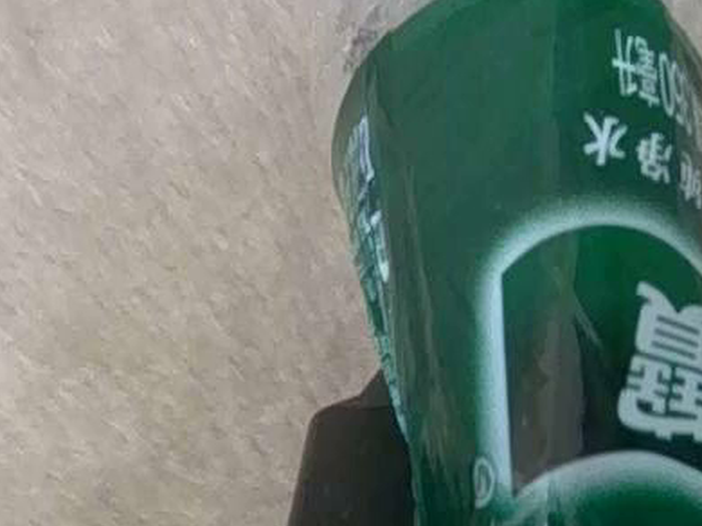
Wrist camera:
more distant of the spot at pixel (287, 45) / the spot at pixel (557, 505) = the spot at pixel (287, 45)
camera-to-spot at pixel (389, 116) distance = 0.113m
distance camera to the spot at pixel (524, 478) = 0.091m
